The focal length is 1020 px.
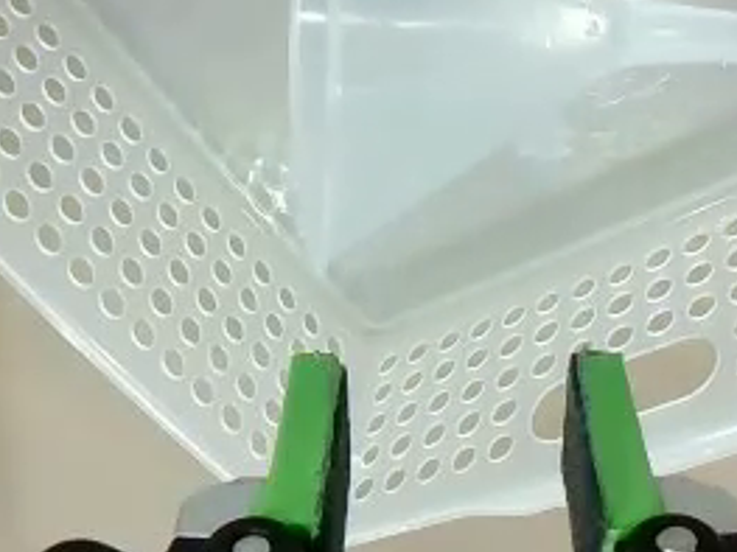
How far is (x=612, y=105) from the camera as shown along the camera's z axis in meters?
0.265

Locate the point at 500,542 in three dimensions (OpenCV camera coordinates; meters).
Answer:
(0.053, 0.111, 0.411)

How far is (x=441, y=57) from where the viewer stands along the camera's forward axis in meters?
0.267

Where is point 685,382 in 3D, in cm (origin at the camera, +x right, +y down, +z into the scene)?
(8.2, 2.9, 25.7)

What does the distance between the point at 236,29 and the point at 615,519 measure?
7.81 inches

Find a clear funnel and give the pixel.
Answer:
(455,68)

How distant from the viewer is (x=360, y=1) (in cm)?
26.1

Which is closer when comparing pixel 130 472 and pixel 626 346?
pixel 626 346

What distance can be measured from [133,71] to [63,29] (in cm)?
2.6

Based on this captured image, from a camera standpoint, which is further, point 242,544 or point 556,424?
point 556,424

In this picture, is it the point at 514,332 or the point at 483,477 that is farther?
the point at 514,332

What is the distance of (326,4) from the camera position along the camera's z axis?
0.866ft

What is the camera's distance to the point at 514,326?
0.981ft

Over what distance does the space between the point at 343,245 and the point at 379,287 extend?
0.064 feet

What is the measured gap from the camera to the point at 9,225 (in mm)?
243

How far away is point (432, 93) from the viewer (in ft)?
0.902

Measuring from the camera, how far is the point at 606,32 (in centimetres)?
25.1

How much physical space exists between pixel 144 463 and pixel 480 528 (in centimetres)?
14.4
